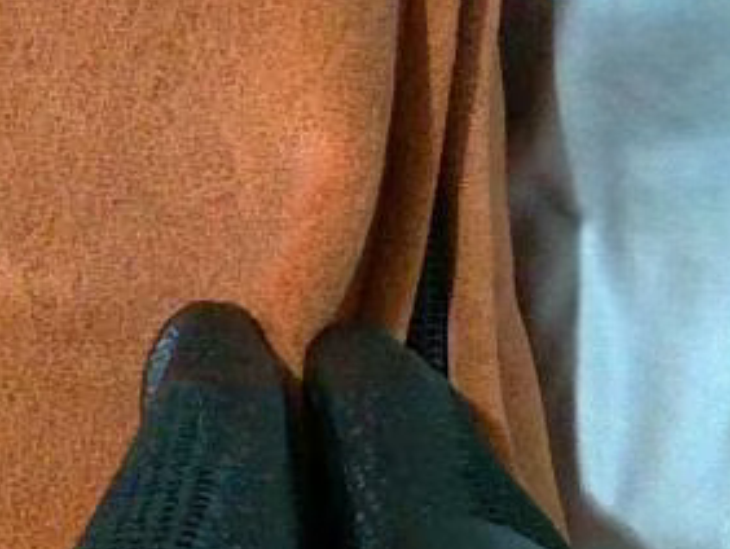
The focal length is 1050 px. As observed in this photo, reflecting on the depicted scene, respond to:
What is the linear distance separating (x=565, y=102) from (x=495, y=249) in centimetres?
1.8

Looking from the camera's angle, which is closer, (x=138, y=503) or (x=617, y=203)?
(x=138, y=503)

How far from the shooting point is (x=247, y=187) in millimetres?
106

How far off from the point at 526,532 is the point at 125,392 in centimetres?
4.9

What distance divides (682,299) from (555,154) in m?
0.020

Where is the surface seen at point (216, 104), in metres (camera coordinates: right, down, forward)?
(-0.015, -0.017, 0.107)

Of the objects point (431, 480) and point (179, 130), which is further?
point (179, 130)

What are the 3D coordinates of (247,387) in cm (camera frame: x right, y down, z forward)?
(-1.0, 0.9, 8.4)

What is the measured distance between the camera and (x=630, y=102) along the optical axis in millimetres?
115

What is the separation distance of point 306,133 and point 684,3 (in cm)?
4.3

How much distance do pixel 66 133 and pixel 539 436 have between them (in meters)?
0.060

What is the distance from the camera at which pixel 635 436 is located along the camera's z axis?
0.379 ft

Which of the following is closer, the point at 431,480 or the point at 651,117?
the point at 431,480

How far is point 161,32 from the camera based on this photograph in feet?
0.357

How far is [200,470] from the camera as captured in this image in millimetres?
69

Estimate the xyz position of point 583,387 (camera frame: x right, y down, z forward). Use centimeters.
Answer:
(2.3, 1.2, 11.6)

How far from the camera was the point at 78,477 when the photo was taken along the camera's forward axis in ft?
0.339

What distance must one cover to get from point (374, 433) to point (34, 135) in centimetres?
5.6

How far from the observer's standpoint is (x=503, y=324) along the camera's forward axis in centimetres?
11.2

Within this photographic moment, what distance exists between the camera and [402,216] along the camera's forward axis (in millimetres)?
109

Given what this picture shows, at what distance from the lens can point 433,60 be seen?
109 mm
